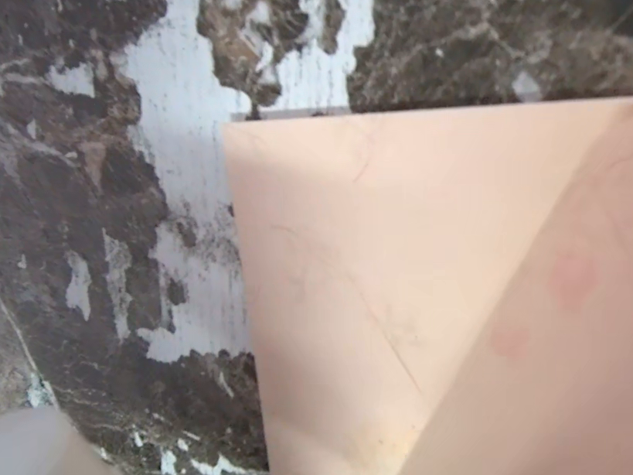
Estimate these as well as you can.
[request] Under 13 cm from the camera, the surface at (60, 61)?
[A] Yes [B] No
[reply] B
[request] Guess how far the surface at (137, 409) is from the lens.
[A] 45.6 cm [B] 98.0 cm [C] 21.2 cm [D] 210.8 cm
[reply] C
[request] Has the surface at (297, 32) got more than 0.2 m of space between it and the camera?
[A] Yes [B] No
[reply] B
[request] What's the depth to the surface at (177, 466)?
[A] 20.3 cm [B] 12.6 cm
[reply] A
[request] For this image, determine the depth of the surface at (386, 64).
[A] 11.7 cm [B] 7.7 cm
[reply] A
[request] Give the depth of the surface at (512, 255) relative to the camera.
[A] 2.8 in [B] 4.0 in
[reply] B
